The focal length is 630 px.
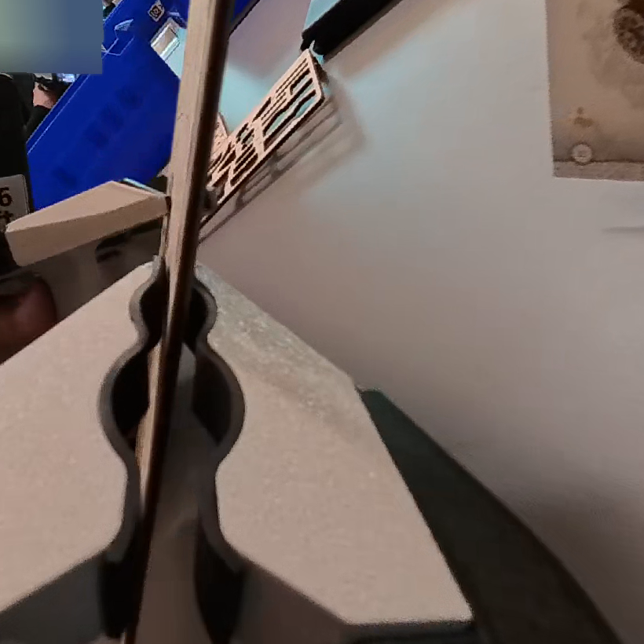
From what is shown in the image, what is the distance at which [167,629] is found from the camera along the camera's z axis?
0.197 m

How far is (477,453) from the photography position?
16.7cm

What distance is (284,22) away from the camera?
576 mm

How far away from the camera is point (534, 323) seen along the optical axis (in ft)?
0.596

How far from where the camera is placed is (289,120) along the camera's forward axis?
369mm

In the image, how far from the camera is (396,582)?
7.1cm
